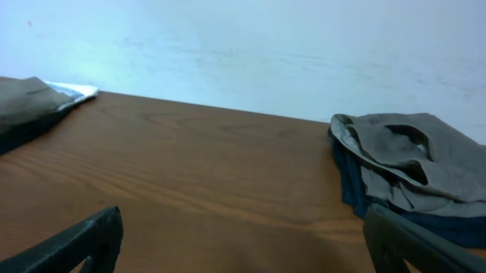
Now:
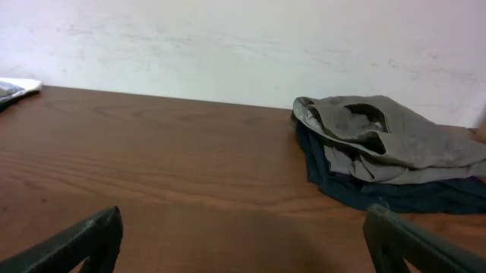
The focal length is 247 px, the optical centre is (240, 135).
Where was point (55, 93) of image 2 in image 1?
[108, 99]
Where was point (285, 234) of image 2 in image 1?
[318, 256]
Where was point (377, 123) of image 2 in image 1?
[420, 146]
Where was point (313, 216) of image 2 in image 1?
[346, 239]
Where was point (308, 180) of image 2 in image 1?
[343, 200]
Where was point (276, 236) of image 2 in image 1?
[309, 257]
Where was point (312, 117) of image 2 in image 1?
[350, 136]
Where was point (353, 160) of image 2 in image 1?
[392, 185]
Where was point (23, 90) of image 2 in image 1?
[83, 96]
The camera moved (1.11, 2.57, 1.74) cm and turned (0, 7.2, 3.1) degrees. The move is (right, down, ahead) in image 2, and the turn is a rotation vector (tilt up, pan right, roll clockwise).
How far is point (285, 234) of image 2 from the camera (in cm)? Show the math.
In image 1: (318, 256)
Lens distortion: small
Corrected for the turn = (318, 256) rotated by (0, -7.2, -3.1) degrees = (291, 249)
Parallax in y = 249 - 234 = 15 px
Pixels from centre = 249 - 135 = 114 px
Depth = (focal length * move down - pixels from centre * move ahead) / parallax = (247 * 2.57 - 114 * 1.74) / 15 = (634.79 - 198.36) / 15 = 436.43 / 15 = 29.1 cm
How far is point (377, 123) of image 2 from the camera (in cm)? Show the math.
In image 1: (420, 146)
Lens distortion: small
Corrected for the turn = (420, 146) rotated by (0, -7.2, -3.1) degrees = (377, 137)
Parallax in y = 137 - 123 = 14 px
Pixels from centre = 137 - 135 = 2 px
Depth = (focal length * move down - pixels from centre * move ahead) / parallax = (247 * 2.57 - 2 * 1.74) / 14 = (634.79 - 3.48) / 14 = 631.31 / 14 = 45.1 cm
